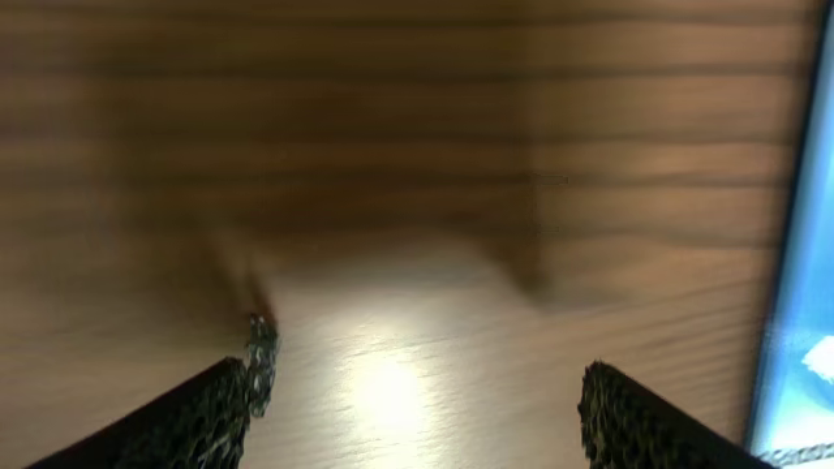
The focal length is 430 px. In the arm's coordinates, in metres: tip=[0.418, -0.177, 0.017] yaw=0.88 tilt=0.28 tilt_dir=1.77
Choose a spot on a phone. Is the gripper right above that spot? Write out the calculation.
Phone: pixel (791, 412)
Where the gripper would land: (400, 333)
Error right in the image ~ 0.136 m
Error up in the image ~ -0.037 m
Image right, in the arm's axes = (cos(yaw), sin(yaw)) = (cos(0.88), sin(0.88)) = (0.637, 0.771)
Image up, in the arm's axes = (-sin(yaw), cos(yaw)) = (-0.771, 0.637)
Move = error right * image right + error up * image up = 0.136 * (0.637, 0.771) + (-0.037) * (-0.771, 0.637) = (0.115, 0.081) m
Goal = tip + move = (0.418, -0.177) + (0.115, 0.081) = (0.533, -0.096) m
Distance to move = sqrt(0.115**2 + 0.081**2) = 0.141 m
Lined up (within 0.02 m)? 0.141 >= 0.02, so no
